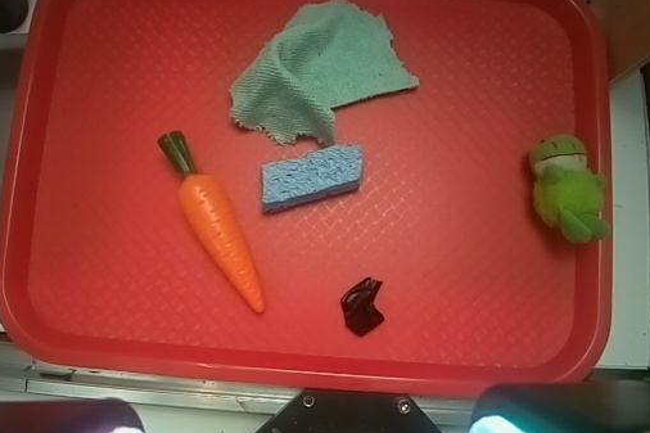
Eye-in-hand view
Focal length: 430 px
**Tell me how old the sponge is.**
I can't tell the sponge's age from a photo.

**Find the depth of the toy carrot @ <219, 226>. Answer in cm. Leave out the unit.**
27.3

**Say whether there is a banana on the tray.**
No, there isn't.

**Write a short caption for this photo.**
A red tray holds a green cloth, a blue sponge, a toy carrot, a dark shiny scrap and a small green toy.

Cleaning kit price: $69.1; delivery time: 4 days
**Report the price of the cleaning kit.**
$69.1

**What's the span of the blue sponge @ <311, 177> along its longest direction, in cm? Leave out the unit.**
6.6

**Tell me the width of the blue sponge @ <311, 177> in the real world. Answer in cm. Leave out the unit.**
2.9

